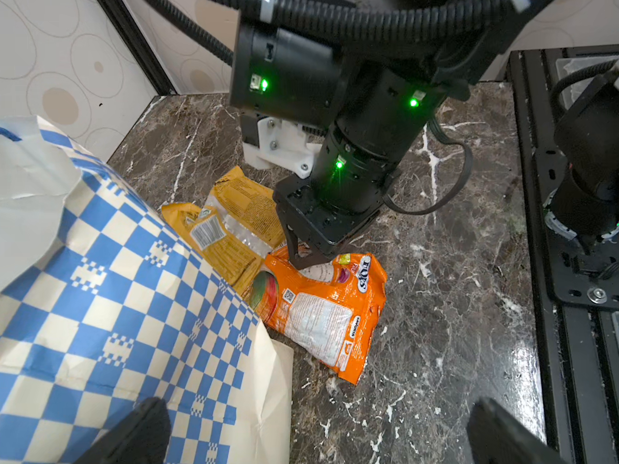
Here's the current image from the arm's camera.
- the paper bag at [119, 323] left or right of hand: Left.
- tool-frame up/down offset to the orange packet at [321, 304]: Down by 111 millimetres.
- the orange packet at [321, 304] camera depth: 315 millimetres.
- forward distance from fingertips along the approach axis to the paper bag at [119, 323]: 46 millimetres.
